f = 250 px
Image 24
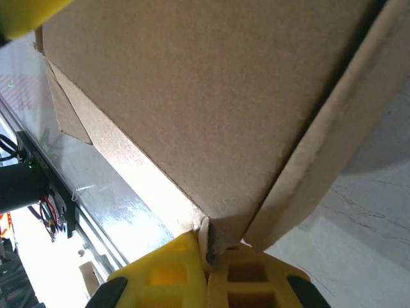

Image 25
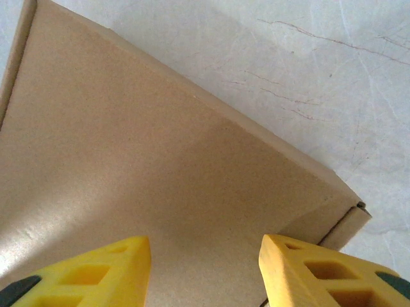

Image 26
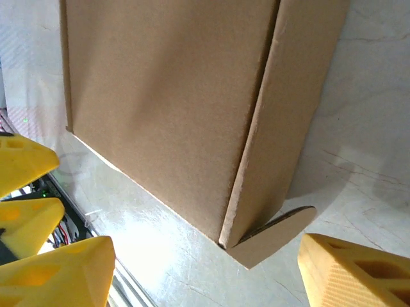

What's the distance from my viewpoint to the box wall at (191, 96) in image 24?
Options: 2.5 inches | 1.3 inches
2.5 inches
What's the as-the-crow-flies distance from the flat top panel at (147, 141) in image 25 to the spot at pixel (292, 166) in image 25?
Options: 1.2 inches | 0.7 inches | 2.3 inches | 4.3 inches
2.3 inches
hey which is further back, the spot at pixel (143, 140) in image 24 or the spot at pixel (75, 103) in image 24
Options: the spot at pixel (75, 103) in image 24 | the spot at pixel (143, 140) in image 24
the spot at pixel (75, 103) in image 24
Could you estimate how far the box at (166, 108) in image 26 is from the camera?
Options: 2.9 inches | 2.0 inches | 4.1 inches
4.1 inches
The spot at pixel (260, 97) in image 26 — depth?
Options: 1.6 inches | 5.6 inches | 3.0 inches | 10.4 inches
3.0 inches
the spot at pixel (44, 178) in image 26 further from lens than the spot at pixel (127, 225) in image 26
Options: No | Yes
Yes
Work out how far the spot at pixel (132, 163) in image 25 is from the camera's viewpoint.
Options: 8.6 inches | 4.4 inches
4.4 inches
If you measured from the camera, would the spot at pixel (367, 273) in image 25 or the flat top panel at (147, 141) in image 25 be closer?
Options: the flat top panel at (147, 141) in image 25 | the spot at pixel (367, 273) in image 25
the spot at pixel (367, 273) in image 25
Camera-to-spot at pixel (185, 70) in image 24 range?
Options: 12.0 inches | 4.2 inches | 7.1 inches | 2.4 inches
2.4 inches
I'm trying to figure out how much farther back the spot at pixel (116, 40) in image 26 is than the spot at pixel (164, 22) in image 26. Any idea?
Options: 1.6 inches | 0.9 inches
0.9 inches
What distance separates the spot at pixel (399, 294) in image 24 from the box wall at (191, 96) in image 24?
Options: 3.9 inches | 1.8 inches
3.9 inches
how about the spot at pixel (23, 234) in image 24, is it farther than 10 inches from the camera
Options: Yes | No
Yes
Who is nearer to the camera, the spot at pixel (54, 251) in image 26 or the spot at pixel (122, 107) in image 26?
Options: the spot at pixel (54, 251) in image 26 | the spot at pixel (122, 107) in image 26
the spot at pixel (54, 251) in image 26
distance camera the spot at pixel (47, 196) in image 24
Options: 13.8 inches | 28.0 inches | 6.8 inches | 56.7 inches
13.8 inches
